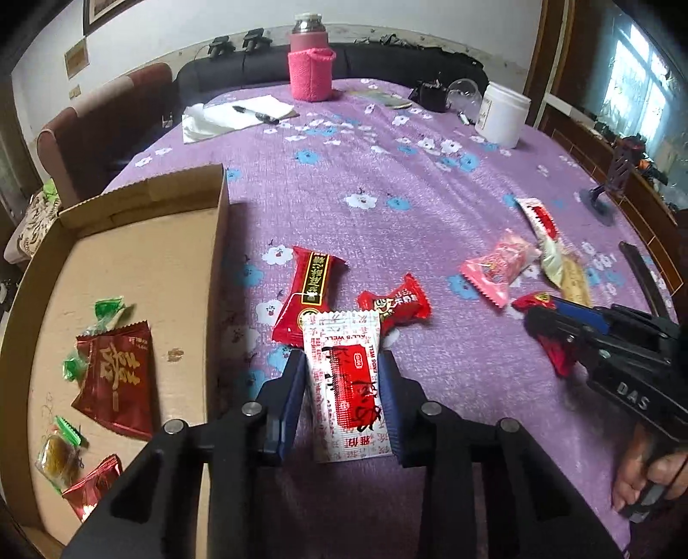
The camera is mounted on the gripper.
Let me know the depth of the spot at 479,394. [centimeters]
It's 12.7 centimeters away.
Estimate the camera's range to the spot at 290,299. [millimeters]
The spot at 290,299 sits about 140 millimeters away.
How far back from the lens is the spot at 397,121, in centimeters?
Its depth is about 31.9 centimeters.
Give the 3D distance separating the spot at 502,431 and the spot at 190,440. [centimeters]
Close to 9.5 centimeters.
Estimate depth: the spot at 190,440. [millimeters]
I'd estimate 61 millimeters.
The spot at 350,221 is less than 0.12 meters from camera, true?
No.
